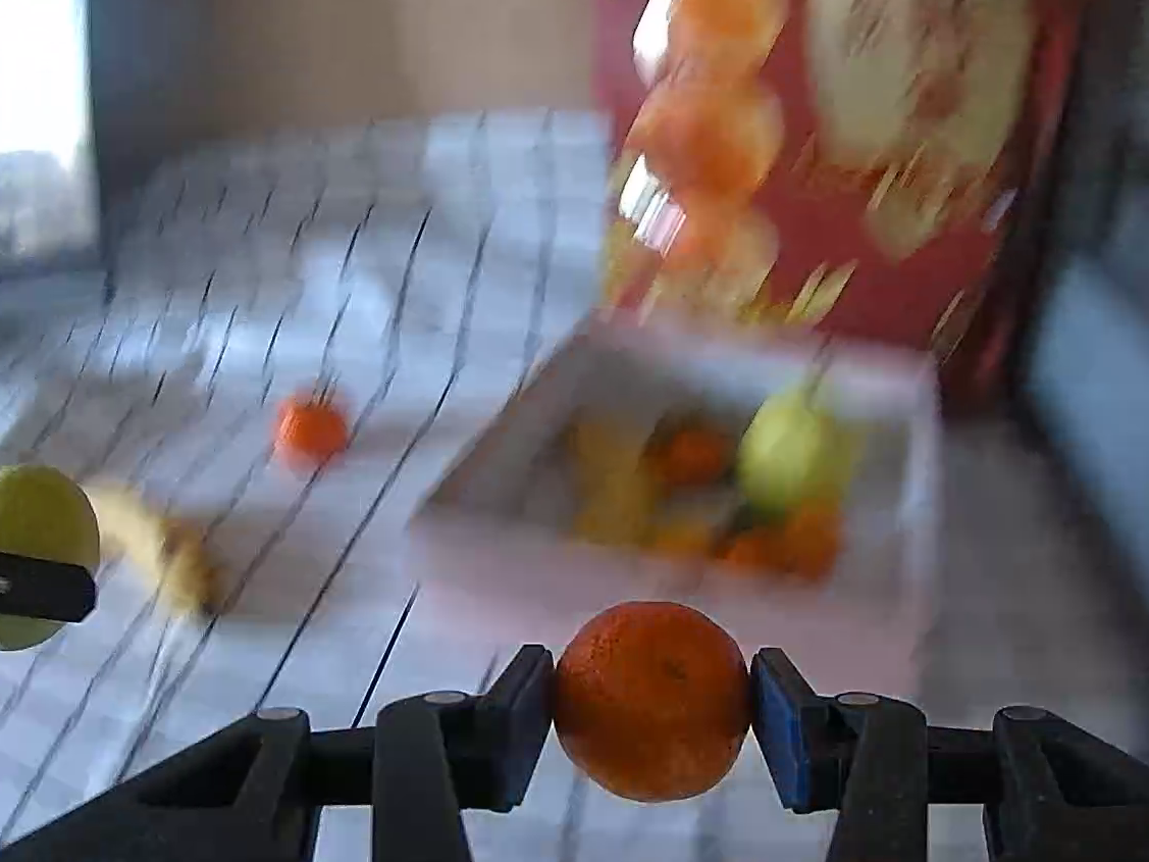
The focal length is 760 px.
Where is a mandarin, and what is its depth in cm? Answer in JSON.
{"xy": [651, 700], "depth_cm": 11.1}
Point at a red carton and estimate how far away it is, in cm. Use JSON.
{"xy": [843, 103], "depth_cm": 35.6}
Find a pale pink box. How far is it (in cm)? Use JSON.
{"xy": [920, 450], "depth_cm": 34.1}
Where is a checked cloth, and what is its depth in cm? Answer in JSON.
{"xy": [395, 307], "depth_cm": 49.9}
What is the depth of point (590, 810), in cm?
25.5
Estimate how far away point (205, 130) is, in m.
0.51
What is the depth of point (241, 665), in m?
0.30
